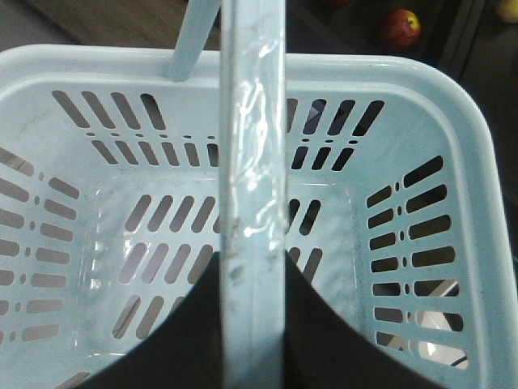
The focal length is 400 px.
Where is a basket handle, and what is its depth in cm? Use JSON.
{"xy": [191, 32], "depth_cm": 16.6}
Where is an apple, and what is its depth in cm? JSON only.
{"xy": [398, 34], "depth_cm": 78.3}
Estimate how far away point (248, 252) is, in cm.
8.4
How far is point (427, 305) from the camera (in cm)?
22.5
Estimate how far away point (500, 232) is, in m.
0.18
